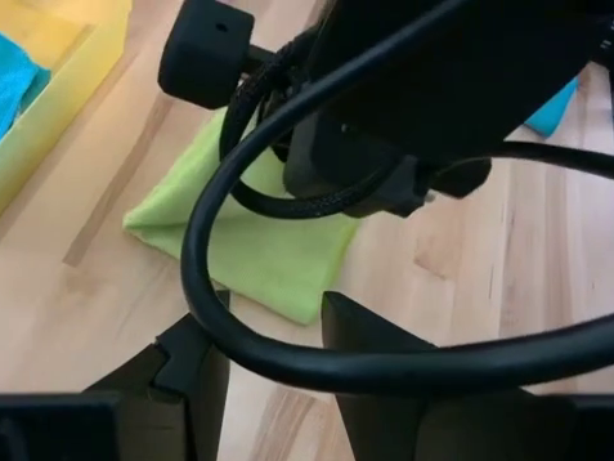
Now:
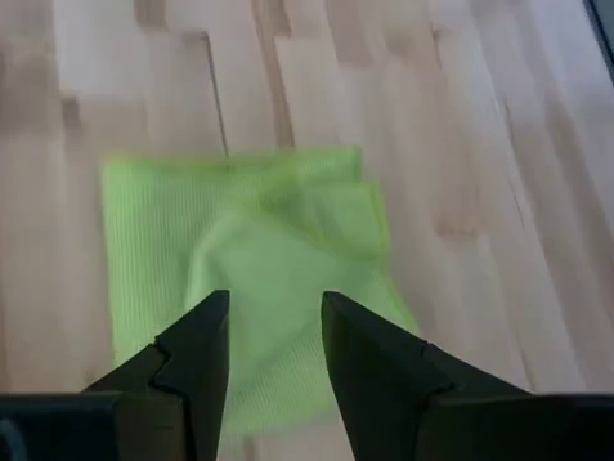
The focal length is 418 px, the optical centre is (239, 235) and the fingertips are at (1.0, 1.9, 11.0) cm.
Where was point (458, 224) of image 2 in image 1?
[435, 265]
